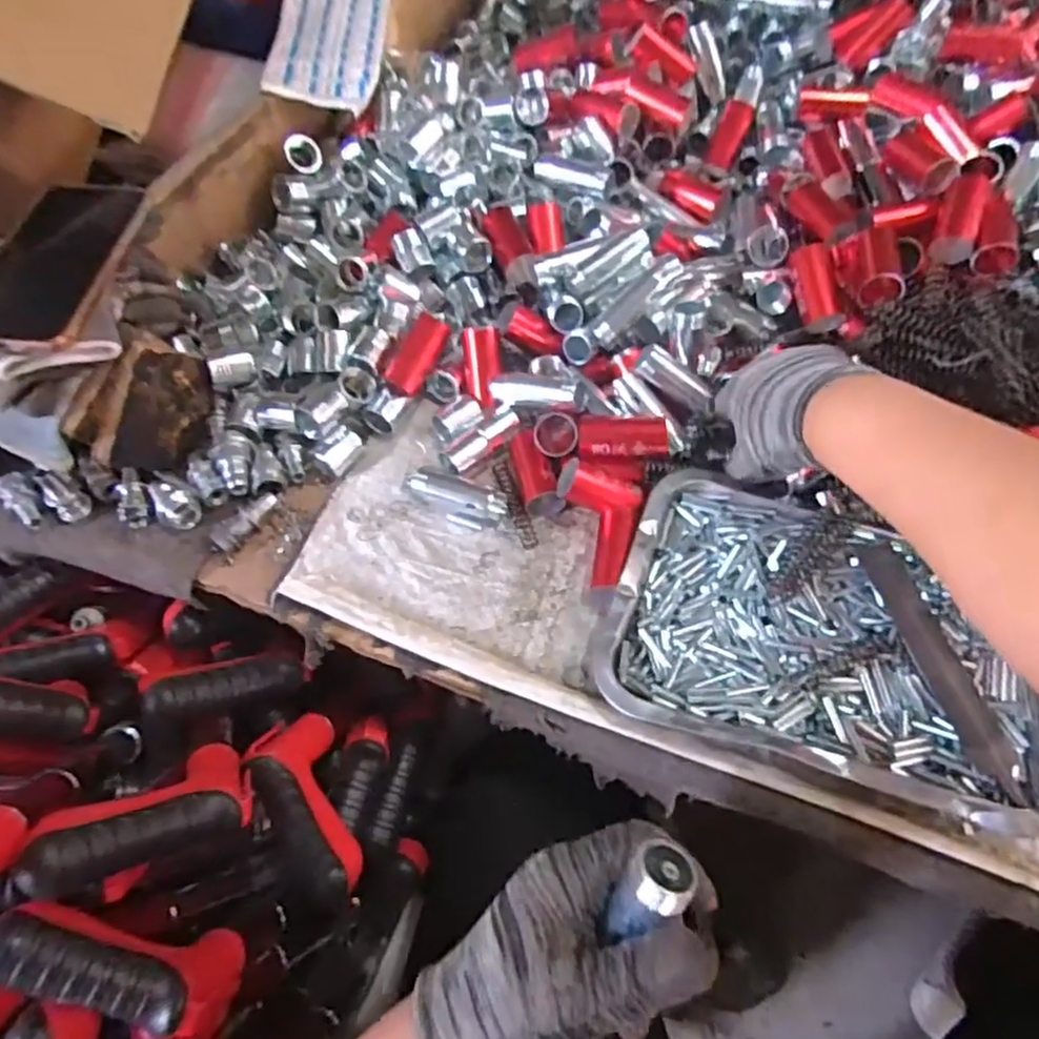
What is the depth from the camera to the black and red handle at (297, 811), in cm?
47.1
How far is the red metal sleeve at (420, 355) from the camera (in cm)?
55.7
